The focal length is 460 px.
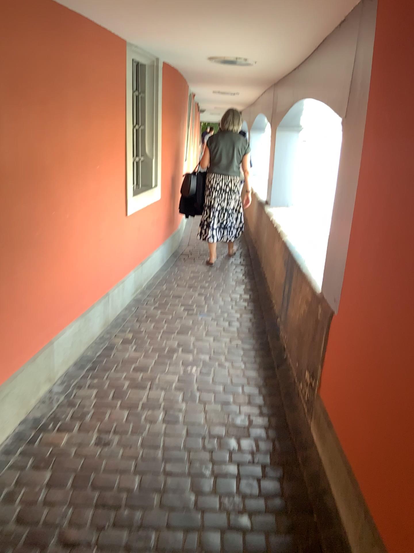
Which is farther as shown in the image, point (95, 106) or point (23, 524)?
point (95, 106)

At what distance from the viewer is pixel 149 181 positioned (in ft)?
14.0

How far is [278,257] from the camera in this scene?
12.5 feet

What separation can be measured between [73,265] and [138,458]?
122cm

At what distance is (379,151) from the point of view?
159 centimetres

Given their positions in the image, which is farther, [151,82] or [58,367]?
[151,82]

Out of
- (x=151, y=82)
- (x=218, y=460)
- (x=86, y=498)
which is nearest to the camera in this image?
(x=86, y=498)

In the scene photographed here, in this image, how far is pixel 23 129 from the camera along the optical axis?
6.80 ft

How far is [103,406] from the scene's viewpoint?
2.45 metres

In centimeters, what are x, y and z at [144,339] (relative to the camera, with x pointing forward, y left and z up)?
(326, 44, -49)

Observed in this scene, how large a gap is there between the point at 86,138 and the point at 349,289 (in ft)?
5.91

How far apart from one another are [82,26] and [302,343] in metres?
2.12

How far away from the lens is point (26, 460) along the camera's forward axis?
2023mm

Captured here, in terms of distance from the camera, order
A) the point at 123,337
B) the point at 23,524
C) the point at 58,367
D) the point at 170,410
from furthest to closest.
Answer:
the point at 123,337 → the point at 58,367 → the point at 170,410 → the point at 23,524

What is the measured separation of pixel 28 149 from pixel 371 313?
1.65 meters

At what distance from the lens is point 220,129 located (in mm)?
4812

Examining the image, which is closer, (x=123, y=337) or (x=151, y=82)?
(x=123, y=337)

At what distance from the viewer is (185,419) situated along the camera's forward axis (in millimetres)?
2369

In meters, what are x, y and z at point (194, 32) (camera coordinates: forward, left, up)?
(2.71, 0.07, 1.40)

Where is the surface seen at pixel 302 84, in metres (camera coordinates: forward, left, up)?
(3.34, -0.69, 1.35)

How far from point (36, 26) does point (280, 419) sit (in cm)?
223

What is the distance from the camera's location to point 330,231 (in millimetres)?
2160

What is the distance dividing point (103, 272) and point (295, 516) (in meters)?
2.10
